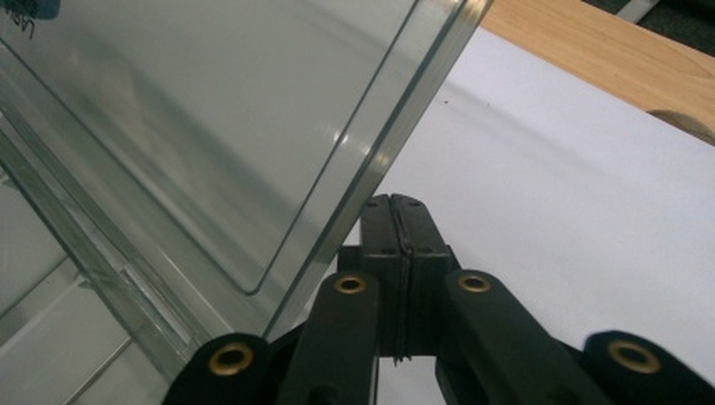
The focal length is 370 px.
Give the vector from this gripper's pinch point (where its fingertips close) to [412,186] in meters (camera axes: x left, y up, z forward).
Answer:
(-0.018, 0.014, 0.065)

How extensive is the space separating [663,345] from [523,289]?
0.055m

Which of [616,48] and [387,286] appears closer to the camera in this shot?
[387,286]

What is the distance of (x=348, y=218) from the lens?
0.132m

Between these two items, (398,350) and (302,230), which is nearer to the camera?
(398,350)

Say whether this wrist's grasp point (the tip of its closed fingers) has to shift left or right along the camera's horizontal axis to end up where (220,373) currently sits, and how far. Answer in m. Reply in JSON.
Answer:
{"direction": "left", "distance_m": 0.029}

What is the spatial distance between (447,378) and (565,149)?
156 mm

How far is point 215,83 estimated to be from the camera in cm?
16.2

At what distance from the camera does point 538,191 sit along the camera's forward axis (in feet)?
0.572

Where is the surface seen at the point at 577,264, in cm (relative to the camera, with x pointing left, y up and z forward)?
(-9.6, -2.7, 15.8)

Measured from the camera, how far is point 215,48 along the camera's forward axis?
0.528ft

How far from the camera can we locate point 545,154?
0.603 ft

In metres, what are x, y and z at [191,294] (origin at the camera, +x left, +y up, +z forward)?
(0.073, -0.041, 0.162)

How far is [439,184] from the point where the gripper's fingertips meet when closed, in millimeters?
73

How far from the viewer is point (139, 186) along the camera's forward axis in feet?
0.587

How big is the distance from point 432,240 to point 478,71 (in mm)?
159

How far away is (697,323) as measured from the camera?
0.147 metres

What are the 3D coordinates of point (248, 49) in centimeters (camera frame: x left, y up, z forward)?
(4.5, 6.3, 15.2)

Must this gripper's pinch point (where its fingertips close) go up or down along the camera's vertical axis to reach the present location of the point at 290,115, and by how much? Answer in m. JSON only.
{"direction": "up", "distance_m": 0.040}

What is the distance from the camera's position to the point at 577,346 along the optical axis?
0.143 m

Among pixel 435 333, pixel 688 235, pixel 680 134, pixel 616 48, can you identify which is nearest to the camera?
pixel 435 333

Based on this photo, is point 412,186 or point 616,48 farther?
point 616,48

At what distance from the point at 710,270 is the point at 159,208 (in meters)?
0.249

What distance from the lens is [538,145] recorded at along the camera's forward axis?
18.6 centimetres

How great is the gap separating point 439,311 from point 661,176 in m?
0.170

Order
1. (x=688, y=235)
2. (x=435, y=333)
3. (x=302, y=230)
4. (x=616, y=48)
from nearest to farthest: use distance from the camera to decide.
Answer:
(x=435, y=333) → (x=302, y=230) → (x=688, y=235) → (x=616, y=48)
